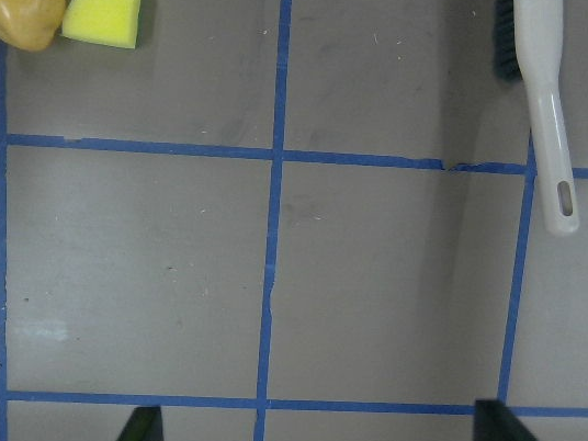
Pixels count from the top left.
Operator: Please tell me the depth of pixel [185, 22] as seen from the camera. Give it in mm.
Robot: 442 mm
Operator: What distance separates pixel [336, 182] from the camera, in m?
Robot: 0.468 m
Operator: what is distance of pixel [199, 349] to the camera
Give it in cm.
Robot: 47.6 cm
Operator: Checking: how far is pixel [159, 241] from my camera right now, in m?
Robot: 0.461 m
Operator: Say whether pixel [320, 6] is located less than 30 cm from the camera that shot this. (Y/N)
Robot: N
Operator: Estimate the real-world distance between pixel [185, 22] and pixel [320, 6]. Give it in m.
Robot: 0.118 m
